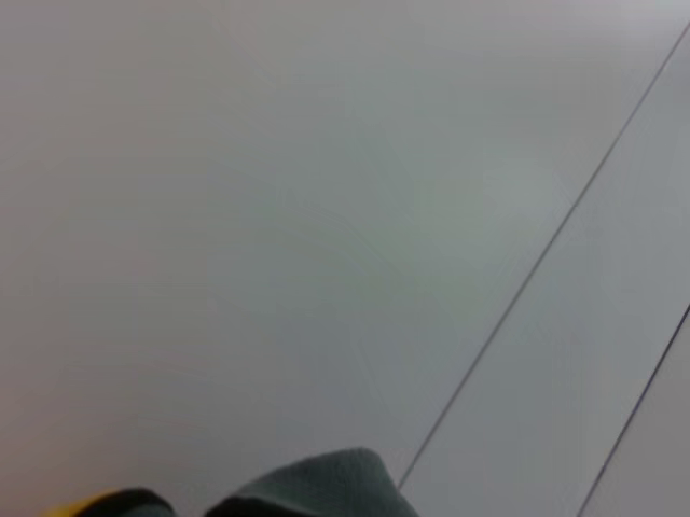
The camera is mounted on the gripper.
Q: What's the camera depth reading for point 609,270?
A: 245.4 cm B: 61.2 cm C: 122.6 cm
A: B: 61.2 cm
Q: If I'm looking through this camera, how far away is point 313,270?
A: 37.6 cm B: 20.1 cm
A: A: 37.6 cm
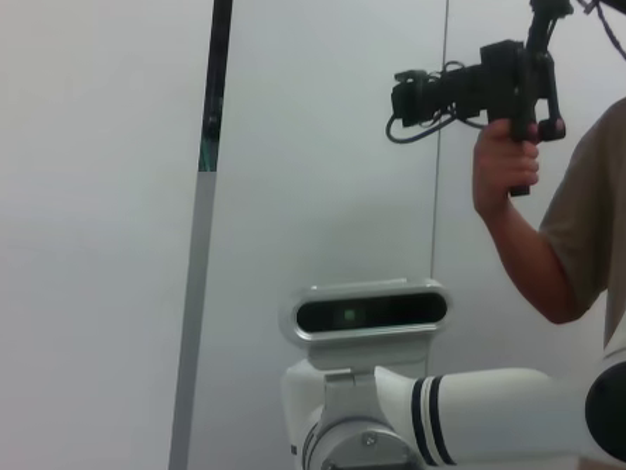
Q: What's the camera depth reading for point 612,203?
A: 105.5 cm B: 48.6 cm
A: A: 105.5 cm
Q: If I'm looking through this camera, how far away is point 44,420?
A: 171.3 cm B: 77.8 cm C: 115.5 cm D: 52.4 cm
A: B: 77.8 cm
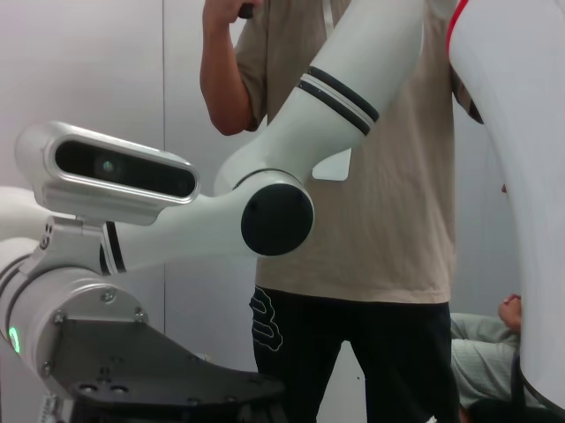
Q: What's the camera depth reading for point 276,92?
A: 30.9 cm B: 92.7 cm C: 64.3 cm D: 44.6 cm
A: B: 92.7 cm
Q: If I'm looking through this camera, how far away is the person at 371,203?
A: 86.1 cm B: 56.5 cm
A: A: 86.1 cm
